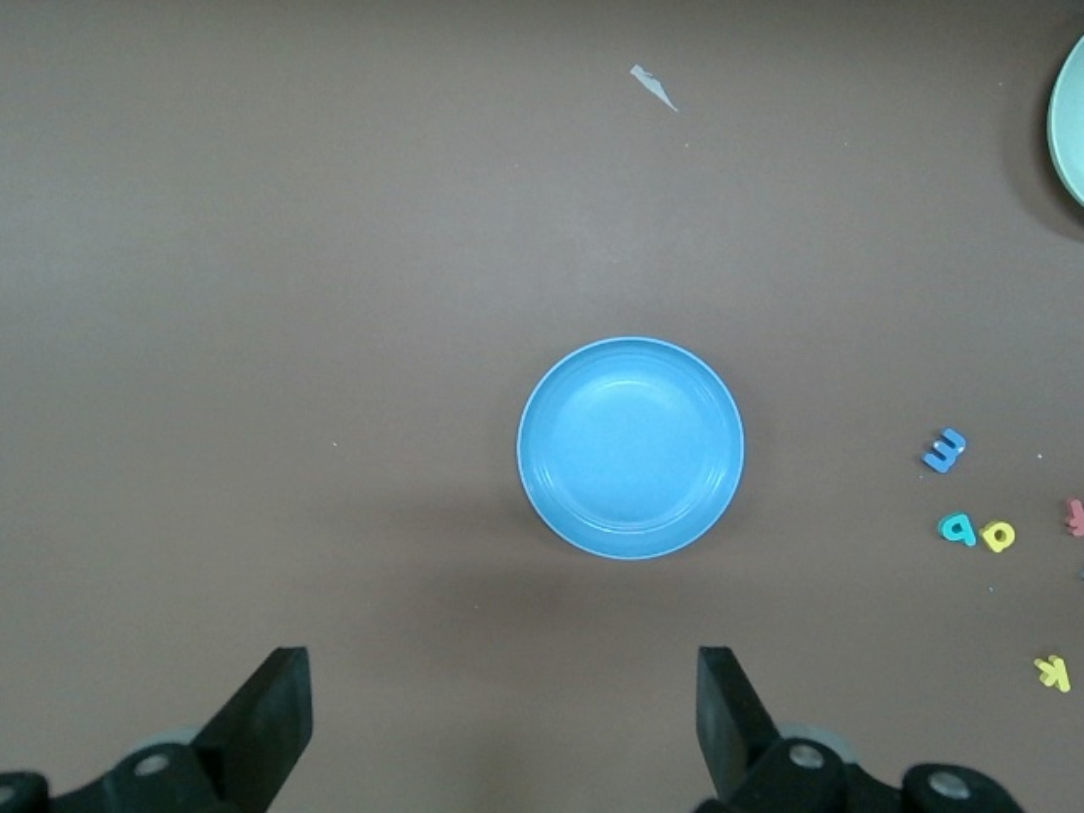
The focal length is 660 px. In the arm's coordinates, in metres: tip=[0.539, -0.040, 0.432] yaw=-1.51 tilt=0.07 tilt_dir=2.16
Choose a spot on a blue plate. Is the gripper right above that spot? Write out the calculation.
Blue plate: pixel (629, 449)
Going straight down, the gripper lands at: (564, 424)
Gap right in the picture ≈ 0.058 m
Gap up in the picture ≈ -0.024 m
Picture right, in the arm's axes = (cos(yaw), sin(yaw)) = (cos(-1.51), sin(-1.51)) = (0.061, -0.998)
Picture up, in the arm's axes = (-sin(yaw), cos(yaw)) = (0.998, 0.061)
Move = gap right × picture right + gap up × picture up = 0.058 × (0.061, -0.998) + (-0.024) × (0.998, 0.061) = (-0.020, -0.059) m
Target = tip + move = (0.539, -0.040) + (-0.020, -0.059) = (0.519, -0.099) m
Distance to move = √((-0.020)² + (-0.059)²) = 0.062 m
Lined up (within 0.02 m)? 0.062 ≥ 0.02, so no
